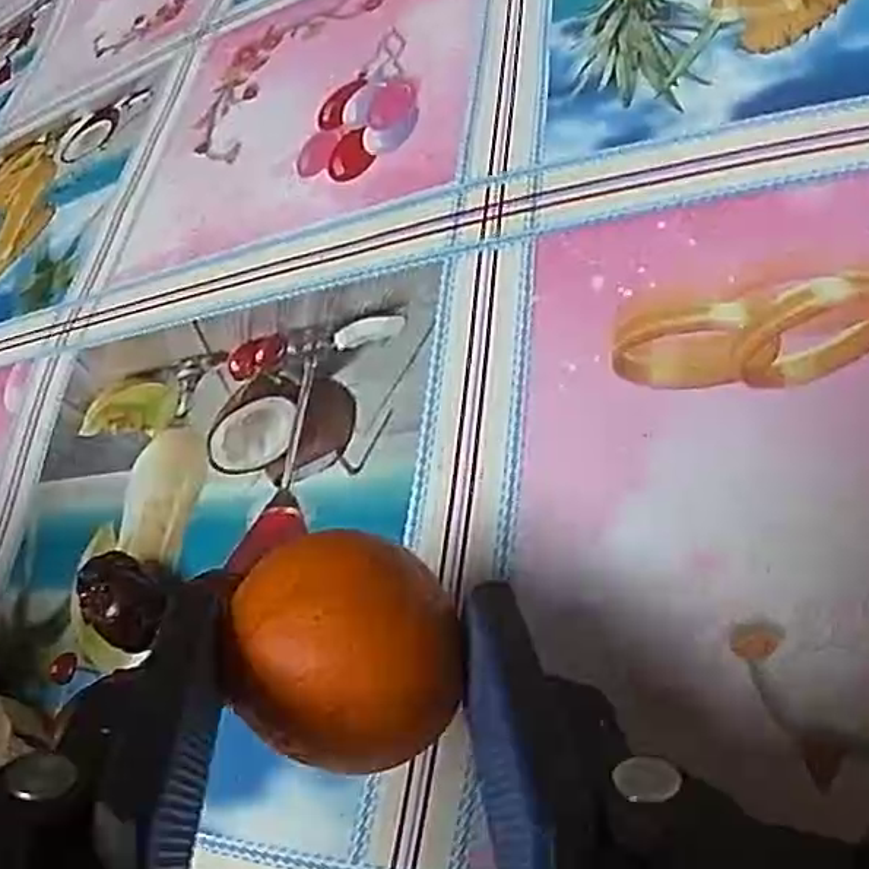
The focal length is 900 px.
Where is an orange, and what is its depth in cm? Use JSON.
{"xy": [343, 647], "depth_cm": 10.6}
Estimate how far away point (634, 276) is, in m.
0.17
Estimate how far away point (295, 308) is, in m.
0.22
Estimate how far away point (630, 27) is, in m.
0.21
